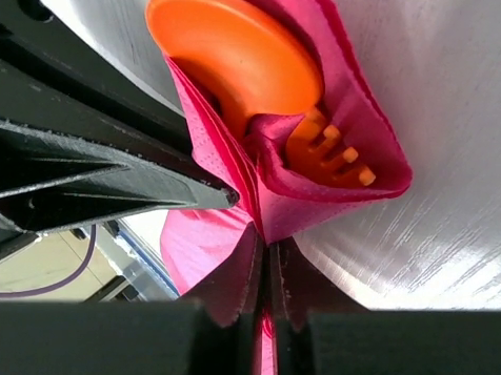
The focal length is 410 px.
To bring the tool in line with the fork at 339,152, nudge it right.
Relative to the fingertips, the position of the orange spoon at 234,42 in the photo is higher.
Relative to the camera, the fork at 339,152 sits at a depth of 9.5 cm.
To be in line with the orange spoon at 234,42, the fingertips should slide 0.6 cm to the left.
